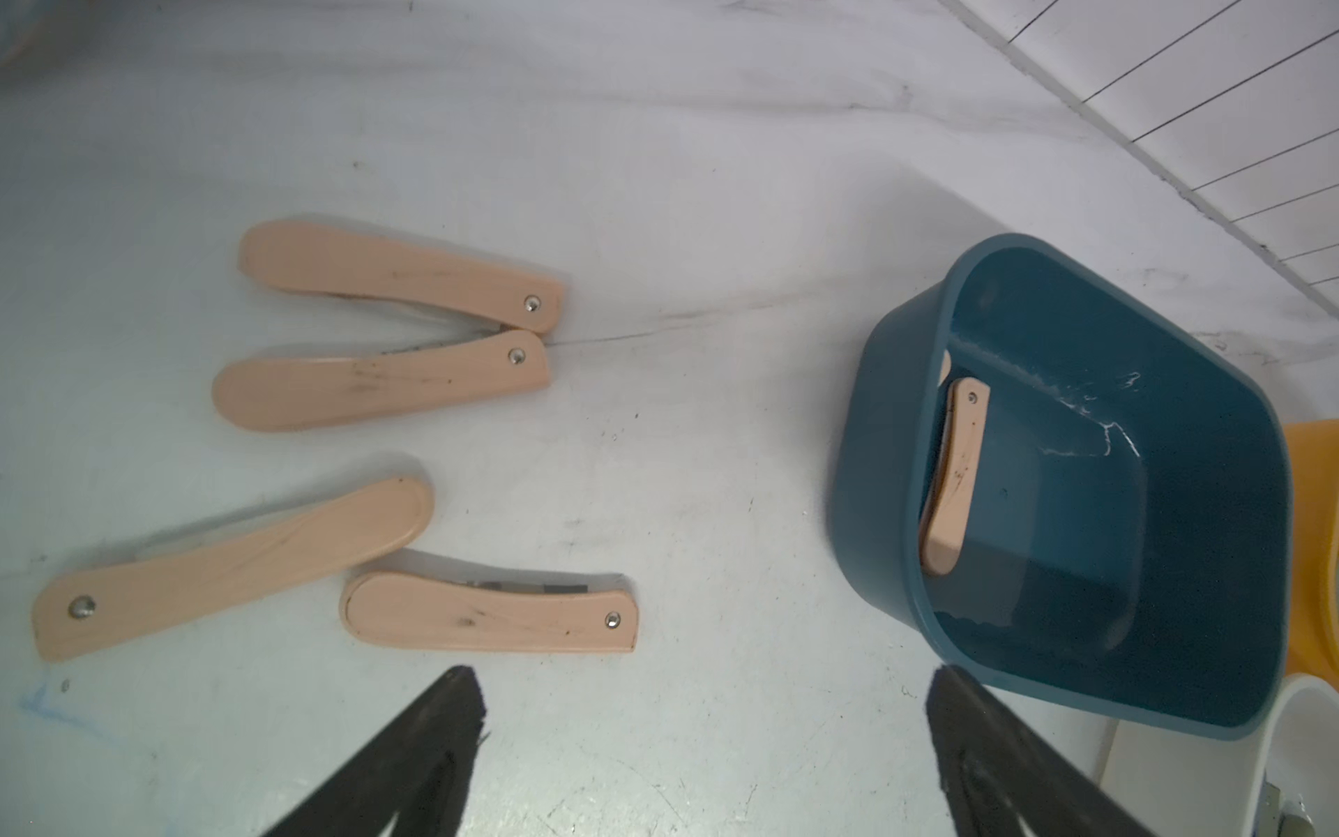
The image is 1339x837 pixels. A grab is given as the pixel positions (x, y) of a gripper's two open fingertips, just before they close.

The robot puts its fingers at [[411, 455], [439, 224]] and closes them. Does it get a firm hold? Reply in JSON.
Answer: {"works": true}

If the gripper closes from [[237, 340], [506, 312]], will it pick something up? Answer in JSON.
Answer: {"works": false, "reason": "finger_hits_object"}

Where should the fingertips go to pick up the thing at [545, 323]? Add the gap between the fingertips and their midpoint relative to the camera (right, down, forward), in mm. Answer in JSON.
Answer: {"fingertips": [[400, 448], [407, 222]], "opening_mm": 77, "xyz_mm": [-103, -29, 168]}

